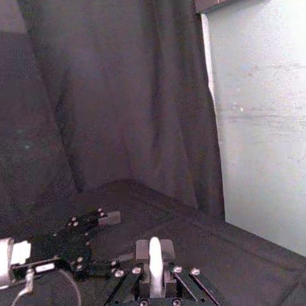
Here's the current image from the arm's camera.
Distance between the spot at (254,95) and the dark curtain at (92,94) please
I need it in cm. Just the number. 47.2
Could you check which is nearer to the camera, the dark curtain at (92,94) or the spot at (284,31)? spot at (284,31)
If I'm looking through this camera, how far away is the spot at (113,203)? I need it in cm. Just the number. 70.2
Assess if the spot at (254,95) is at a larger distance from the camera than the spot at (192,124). No.
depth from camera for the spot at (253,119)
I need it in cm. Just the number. 76.3
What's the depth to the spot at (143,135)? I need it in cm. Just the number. 85.2
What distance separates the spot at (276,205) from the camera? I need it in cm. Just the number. 78.4
